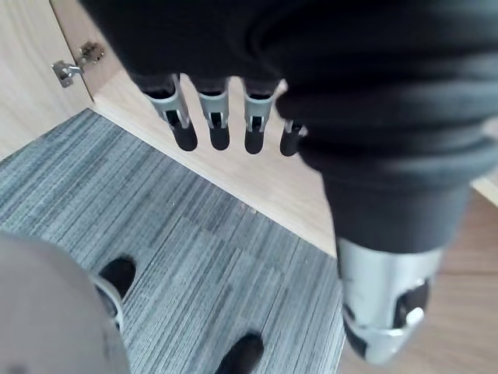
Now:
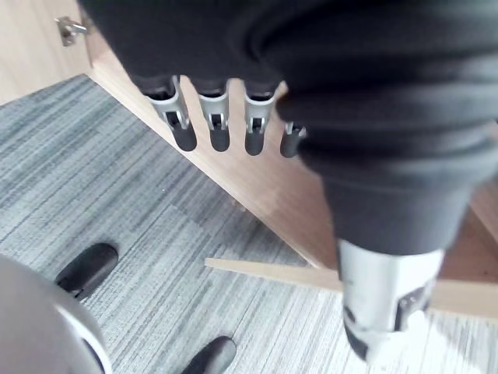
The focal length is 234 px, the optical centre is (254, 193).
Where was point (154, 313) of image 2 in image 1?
[180, 322]
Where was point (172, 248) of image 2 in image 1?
[189, 257]
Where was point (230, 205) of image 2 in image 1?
[240, 209]
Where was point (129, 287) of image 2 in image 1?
[153, 300]
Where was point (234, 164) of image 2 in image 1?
[239, 169]
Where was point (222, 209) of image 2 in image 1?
[232, 214]
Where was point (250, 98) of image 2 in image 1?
on the gripper
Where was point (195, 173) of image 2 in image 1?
[202, 183]
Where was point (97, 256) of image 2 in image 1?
[120, 274]
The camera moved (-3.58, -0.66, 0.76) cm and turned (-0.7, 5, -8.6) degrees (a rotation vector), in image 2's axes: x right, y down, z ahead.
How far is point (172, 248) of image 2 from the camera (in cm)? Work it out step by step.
Match in image 1: (189, 257)
Lens distortion: small
Corrected for the turn = (189, 257) rotated by (0.7, -5, 8.6) degrees = (158, 244)
Parallax in x = 158 - 172 = -14 px
Pixels from centre = 158 - 254 = -96 px
Depth = (focal length · move right - pixels from centre · move ahead) / parallax = (234 · (-3.58) - (-96) · 0.76) / (-14) = (-837.72 - (-72.96)) / (-14) = -764.76 / (-14) = 54.6 cm
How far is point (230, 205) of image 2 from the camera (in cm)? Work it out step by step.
Match in image 1: (240, 209)
Lens distortion: small
Corrected for the turn = (240, 209) rotated by (0.7, -5, 8.6) degrees = (217, 202)
Parallax in x = 217 - 230 = -13 px
Pixels from centre = 217 - 254 = -37 px
Depth = (focal length · move right - pixels from centre · move ahead) / parallax = (234 · (-3.58) - (-37) · 0.76) / (-13) = (-837.72 - (-28.12)) / (-13) = -809.6 / (-13) = 62.3 cm
